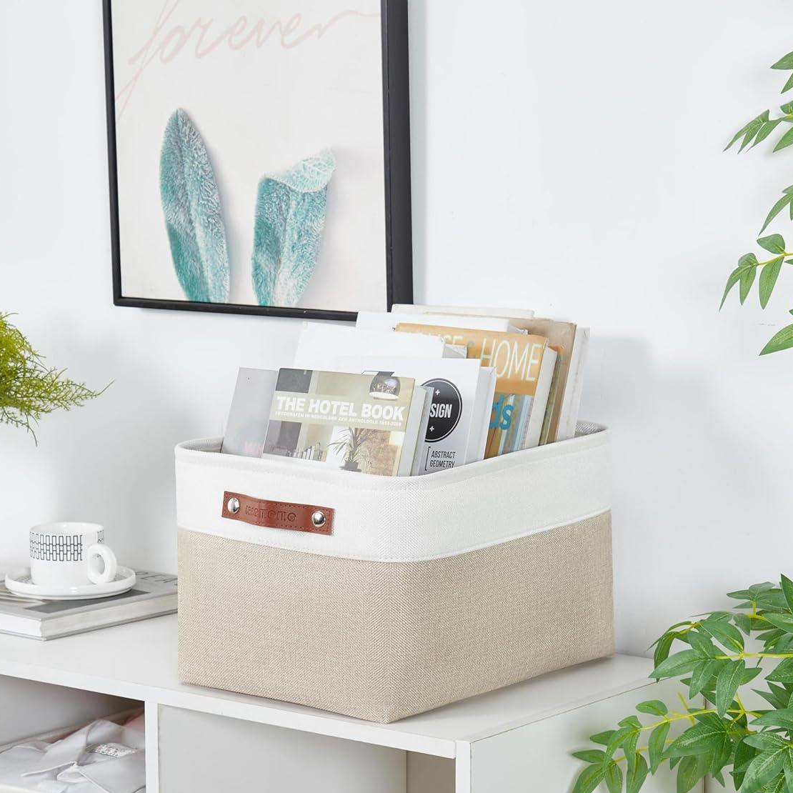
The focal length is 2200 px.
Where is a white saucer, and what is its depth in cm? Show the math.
Pixel: (83, 592)
Edges: (6, 587), (136, 581)
Apparent size = sqrt((136 - 6)**2 + (587 - 581)**2) = 130 px
True size ~ 14.5 cm
Depth = focal length * true size / apparent size = 2200 * 14.5 / 130 = 245.4 cm
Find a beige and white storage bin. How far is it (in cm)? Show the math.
Pixel: (391, 575)
Edges: (179, 588), (610, 562)
Apparent size = sqrt((610 - 179)**2 + (588 - 562)**2) = 432 px
True size ~ 40.5 cm
Depth = focal length * true size / apparent size = 2200 * 40.5 / 432 = 206.2 cm
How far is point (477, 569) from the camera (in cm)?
205.8
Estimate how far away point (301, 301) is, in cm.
248.5
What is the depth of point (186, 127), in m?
2.548
